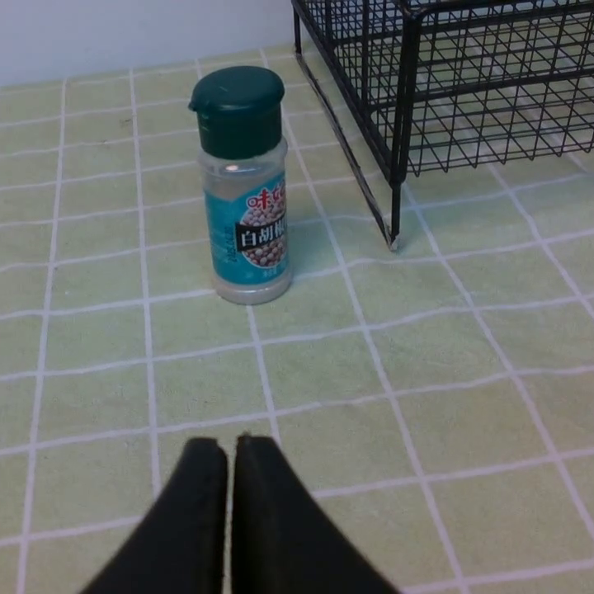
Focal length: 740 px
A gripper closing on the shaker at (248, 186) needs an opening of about 3.4 centimetres.
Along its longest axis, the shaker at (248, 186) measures 10.7 centimetres.
